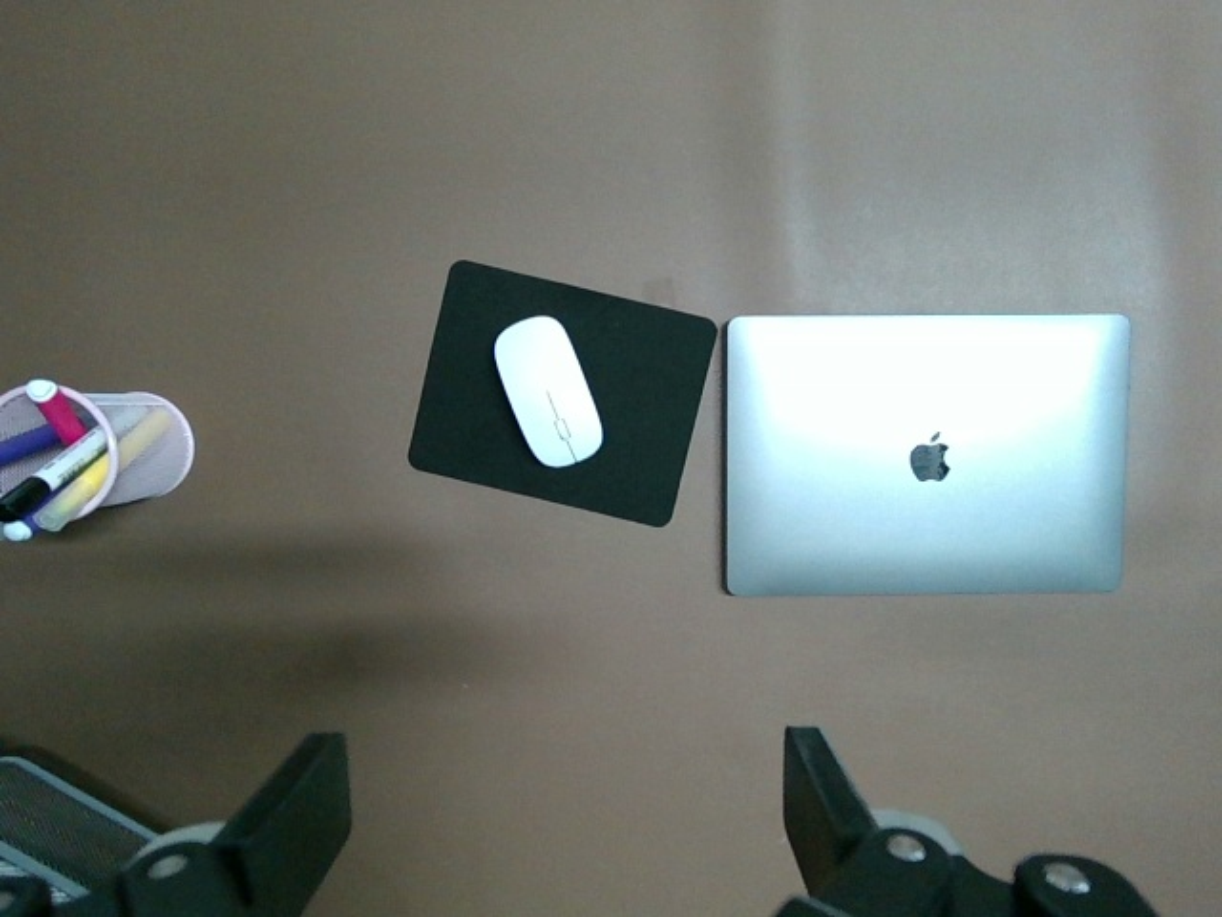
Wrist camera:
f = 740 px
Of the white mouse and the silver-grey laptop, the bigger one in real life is the silver-grey laptop.
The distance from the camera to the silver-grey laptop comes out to 55.3cm.
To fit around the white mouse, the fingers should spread 5.5cm.
